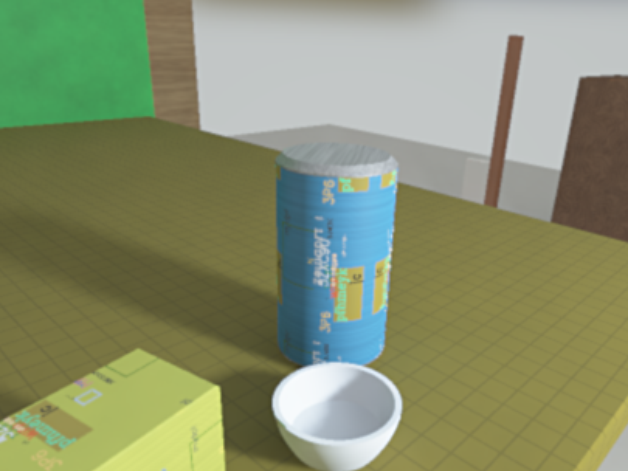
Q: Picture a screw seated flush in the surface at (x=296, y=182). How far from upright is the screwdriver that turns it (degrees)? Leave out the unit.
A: 90
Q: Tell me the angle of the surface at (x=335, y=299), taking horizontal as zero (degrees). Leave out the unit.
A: 90
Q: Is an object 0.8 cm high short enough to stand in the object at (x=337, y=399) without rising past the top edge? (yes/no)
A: yes
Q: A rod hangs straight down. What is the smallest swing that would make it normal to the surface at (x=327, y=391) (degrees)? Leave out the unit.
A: 68
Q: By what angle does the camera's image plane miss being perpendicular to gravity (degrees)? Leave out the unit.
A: 69
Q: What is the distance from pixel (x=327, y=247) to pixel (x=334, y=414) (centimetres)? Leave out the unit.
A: 8.4
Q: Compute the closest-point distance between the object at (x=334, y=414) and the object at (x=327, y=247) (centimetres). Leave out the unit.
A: 2.0
